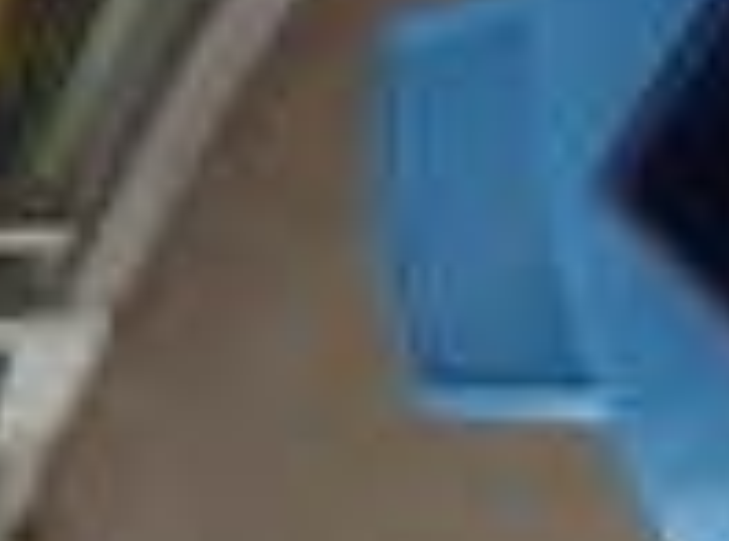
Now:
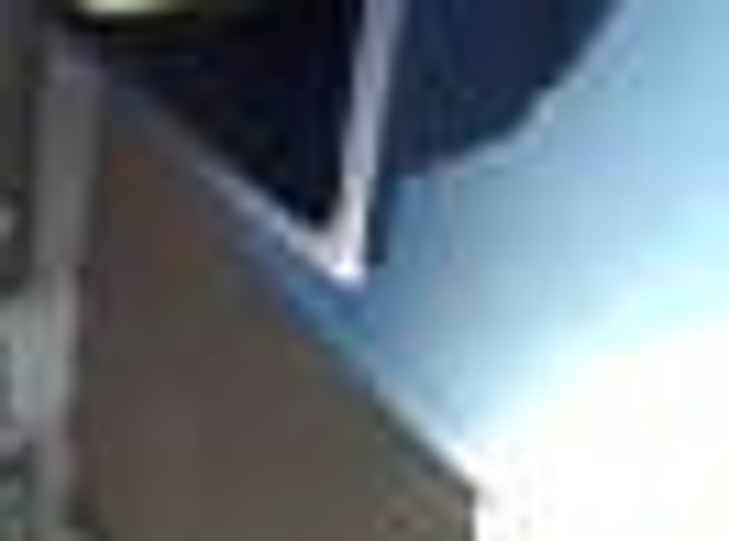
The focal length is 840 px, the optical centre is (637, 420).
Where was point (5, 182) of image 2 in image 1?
[79, 199]
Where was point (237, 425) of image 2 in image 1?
[240, 517]
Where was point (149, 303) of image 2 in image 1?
[182, 367]
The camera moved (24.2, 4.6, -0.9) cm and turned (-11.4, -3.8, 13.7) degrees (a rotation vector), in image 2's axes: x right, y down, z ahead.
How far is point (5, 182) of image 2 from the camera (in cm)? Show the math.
In image 1: (79, 199)
Lens distortion: too large to triangulate
Estimated depth ≈ 200.5 cm
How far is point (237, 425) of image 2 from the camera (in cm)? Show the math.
In image 1: (240, 517)
Lens distortion: too large to triangulate
Estimated depth ≈ 222.6 cm
